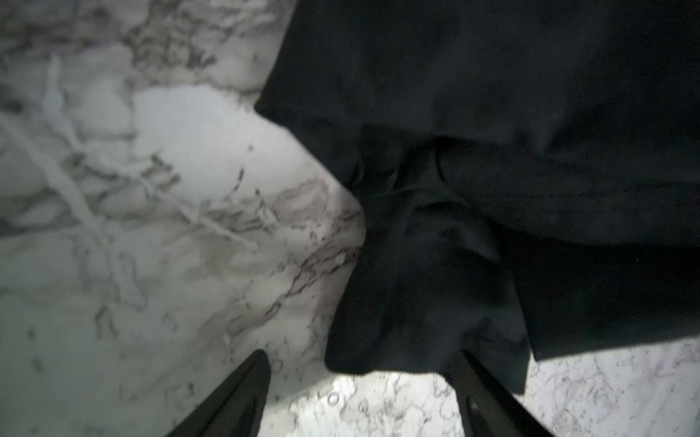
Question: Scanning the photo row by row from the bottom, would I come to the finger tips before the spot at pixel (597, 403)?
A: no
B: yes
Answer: A: no

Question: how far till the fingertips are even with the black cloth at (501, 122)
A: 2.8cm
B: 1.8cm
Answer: A: 2.8cm

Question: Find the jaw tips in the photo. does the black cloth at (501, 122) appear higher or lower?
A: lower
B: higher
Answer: B: higher

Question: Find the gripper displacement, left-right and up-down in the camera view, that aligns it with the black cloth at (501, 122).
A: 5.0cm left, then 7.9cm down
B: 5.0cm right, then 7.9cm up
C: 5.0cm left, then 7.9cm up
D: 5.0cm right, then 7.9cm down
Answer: B: 5.0cm right, then 7.9cm up

